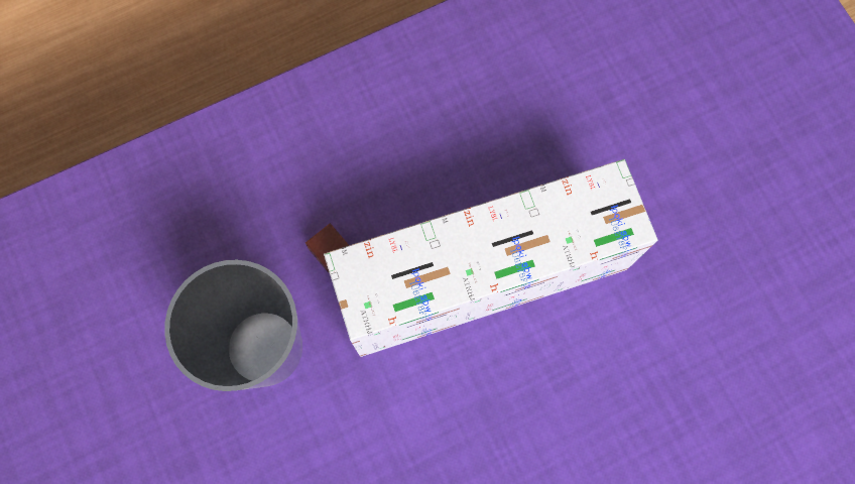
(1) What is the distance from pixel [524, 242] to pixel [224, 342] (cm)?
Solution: 23.3 cm
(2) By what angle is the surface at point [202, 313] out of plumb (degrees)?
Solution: 6 degrees
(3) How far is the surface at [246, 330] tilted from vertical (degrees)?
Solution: 90 degrees
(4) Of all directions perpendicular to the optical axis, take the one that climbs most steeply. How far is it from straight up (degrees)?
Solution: 76 degrees
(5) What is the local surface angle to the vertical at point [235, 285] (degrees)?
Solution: 6 degrees
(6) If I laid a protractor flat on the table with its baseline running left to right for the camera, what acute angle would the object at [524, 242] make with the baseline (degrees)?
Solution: 18 degrees
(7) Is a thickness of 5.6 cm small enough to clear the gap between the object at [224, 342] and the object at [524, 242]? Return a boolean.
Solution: false
